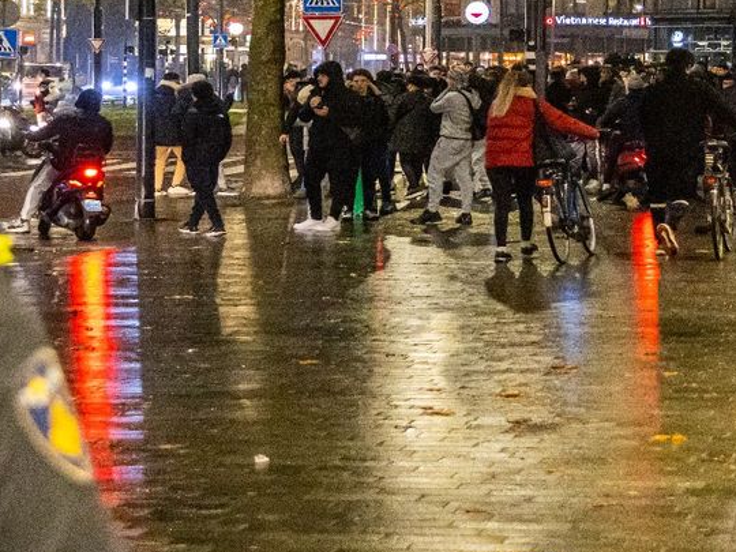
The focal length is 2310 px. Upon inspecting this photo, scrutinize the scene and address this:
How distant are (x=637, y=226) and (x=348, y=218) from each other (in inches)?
136

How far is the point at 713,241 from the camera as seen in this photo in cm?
2103

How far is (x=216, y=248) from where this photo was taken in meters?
22.3

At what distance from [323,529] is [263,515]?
0.33 metres

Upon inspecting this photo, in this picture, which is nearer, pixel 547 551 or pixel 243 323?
pixel 547 551

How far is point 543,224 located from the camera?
23691 mm

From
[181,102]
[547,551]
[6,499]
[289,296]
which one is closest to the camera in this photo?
[6,499]

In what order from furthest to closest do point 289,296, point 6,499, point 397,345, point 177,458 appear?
point 289,296 > point 397,345 > point 177,458 > point 6,499

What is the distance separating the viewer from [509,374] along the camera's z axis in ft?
41.9

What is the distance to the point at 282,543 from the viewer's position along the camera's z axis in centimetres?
805

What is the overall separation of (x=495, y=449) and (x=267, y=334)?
15.5ft

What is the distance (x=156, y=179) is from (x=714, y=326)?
14.1 m

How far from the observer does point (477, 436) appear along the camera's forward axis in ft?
34.6

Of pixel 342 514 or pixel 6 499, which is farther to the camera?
pixel 342 514

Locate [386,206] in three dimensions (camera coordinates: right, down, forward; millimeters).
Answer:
(229, -865, 28722)

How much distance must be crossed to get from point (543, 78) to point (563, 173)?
33.2 feet

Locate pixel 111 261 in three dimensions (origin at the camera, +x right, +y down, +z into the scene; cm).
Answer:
(-231, -13, 2073)

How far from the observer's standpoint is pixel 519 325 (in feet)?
50.6

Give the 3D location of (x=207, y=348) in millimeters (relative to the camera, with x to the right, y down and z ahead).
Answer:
(-969, 437, 13958)

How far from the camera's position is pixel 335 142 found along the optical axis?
2497 cm

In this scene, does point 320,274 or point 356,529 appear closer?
point 356,529

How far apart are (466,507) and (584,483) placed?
27.8 inches

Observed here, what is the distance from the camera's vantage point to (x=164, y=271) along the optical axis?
19515mm
